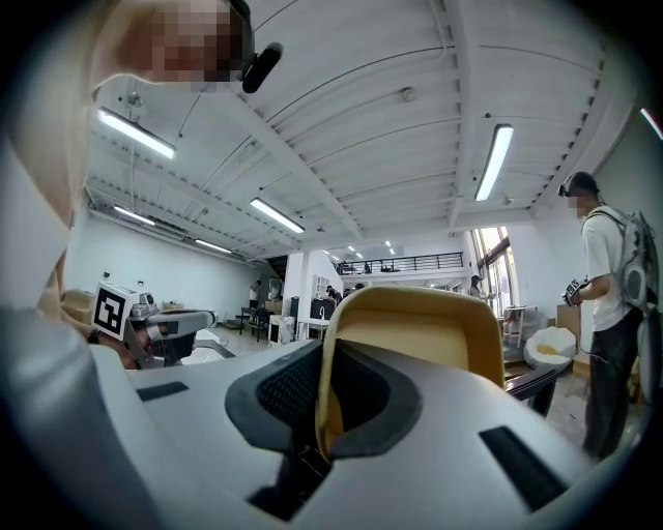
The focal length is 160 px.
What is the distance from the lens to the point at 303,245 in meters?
4.351

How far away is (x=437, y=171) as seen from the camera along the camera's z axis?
5.570 ft

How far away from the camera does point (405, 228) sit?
3.074 m

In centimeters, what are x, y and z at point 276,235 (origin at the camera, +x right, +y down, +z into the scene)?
(-140.1, -67.8, 386.0)

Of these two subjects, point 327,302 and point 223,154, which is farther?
point 327,302

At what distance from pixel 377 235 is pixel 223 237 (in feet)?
14.462

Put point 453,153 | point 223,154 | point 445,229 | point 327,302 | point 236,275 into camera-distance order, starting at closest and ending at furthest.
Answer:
point 453,153 → point 223,154 → point 445,229 → point 327,302 → point 236,275

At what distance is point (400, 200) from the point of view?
2.443 m

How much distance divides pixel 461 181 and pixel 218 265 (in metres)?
6.688

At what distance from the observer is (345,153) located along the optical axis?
1676 millimetres

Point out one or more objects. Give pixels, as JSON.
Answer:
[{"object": "container", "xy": [414, 328]}]

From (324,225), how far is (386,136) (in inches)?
90.26

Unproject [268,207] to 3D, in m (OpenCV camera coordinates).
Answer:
(-0.991, -0.874, 2.334)

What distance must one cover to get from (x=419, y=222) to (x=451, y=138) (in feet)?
6.266

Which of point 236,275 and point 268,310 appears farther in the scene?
point 236,275

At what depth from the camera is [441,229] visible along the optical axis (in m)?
2.692

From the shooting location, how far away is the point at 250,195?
98.04 inches

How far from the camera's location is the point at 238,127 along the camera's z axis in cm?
127.9
